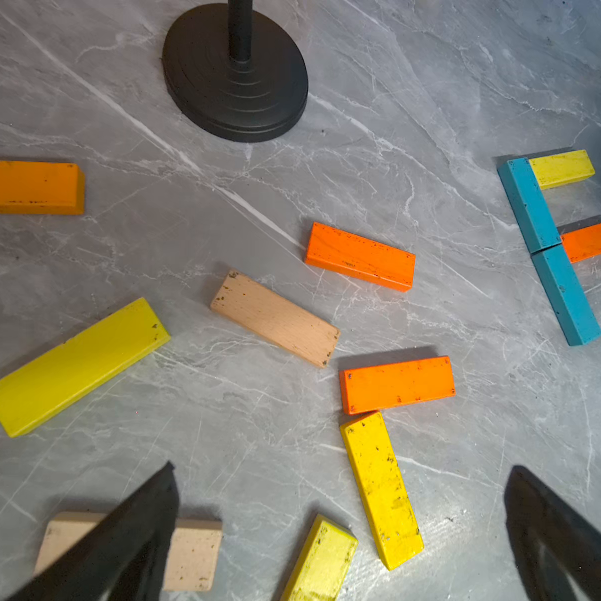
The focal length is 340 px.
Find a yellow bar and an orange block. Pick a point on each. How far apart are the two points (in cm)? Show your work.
Yellow bar: pixel (42, 386), depth ≈ 18.8 cm
Orange block: pixel (346, 253), depth ≈ 26.3 cm
Offset across the image ≈ 18.7 cm
Depth offset = 26.3 - 18.8 = 7.5 cm
Total distance = sqrt(offset across the image^2 + depth offset^2) = sqrt(18.7^2 + 7.5^2) = 20.1 cm
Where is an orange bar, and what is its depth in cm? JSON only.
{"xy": [600, 239], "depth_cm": 35.4}
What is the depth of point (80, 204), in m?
0.222
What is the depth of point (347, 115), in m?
0.309
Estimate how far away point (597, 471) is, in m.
0.305
